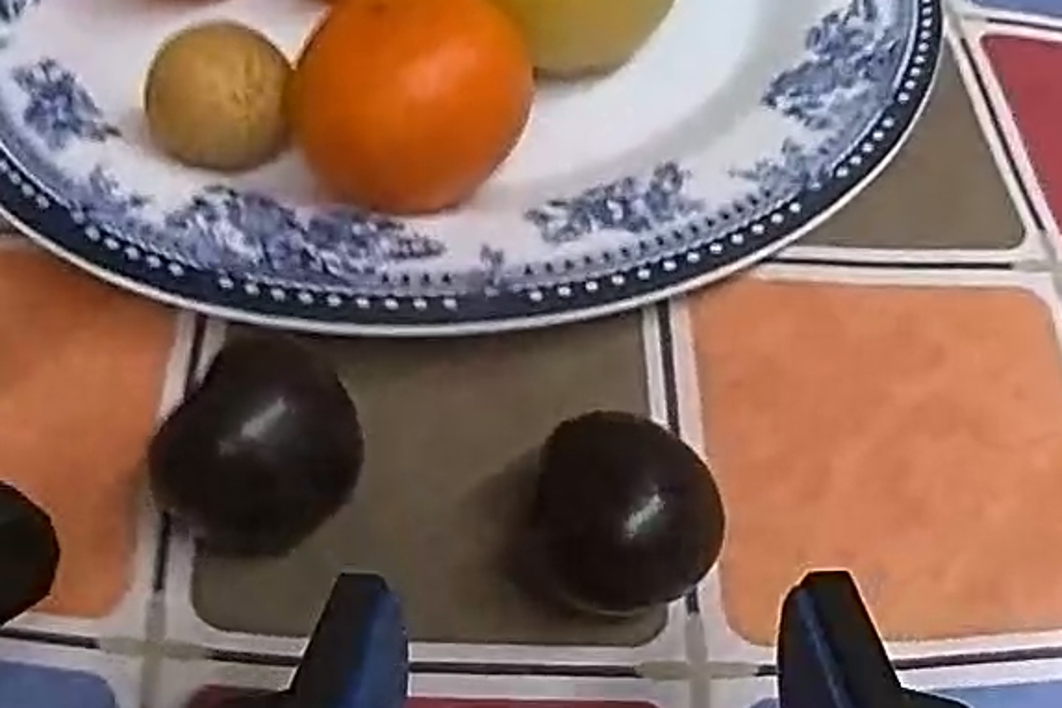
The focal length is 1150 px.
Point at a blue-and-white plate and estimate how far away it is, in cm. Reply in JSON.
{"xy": [784, 71], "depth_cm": 21.7}
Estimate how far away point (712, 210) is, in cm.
18.9
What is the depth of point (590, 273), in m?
0.178
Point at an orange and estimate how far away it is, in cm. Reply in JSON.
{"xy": [414, 80], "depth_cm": 17.4}
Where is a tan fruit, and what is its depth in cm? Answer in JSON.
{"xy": [219, 80], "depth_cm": 18.3}
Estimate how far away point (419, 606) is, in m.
0.156
